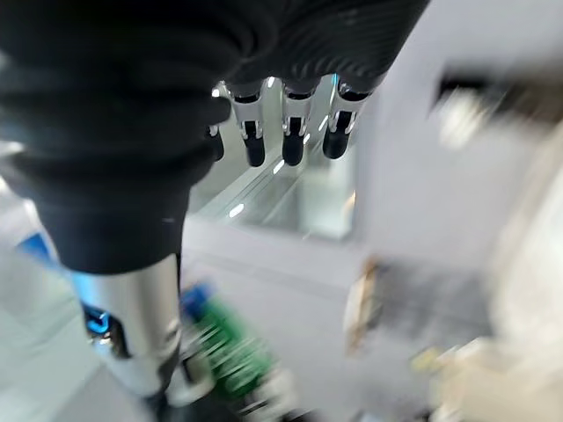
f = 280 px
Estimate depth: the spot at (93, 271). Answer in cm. 6.1cm.
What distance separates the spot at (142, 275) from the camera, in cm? 6.6cm.
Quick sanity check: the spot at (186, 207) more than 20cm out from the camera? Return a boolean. False
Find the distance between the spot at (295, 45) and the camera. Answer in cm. 7.9cm.
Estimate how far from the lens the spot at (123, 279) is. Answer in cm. 6.4cm.
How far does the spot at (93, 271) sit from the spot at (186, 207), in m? 0.025m.
